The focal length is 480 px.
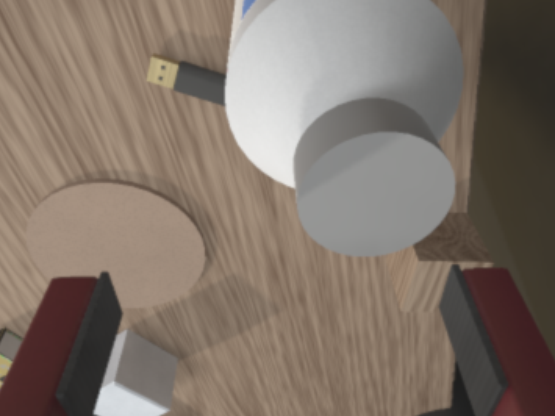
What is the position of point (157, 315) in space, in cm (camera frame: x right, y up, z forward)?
(-8.1, -7.2, 32.4)

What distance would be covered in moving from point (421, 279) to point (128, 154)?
164 mm

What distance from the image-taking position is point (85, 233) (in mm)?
270

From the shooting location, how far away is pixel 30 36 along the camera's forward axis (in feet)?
0.669

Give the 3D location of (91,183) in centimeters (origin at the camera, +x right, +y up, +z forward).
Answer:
(-9.6, 1.3, 24.9)

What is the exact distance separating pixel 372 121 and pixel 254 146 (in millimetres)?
43

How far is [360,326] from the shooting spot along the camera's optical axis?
0.339 meters

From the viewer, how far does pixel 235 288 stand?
0.310m

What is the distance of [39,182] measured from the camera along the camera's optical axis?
9.92 inches

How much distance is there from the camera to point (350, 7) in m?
0.101

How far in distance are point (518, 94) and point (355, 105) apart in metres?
0.602

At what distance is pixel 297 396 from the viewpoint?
1.297 ft

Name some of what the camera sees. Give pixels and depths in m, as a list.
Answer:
- bottle (344,74): 0.096 m
- coaster (118,240): 0.274 m
- cube (433,261): 0.243 m
- USB stick (188,78): 0.209 m
- block (136,382): 0.313 m

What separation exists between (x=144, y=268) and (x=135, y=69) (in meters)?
0.125

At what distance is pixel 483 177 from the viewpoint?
0.775 metres
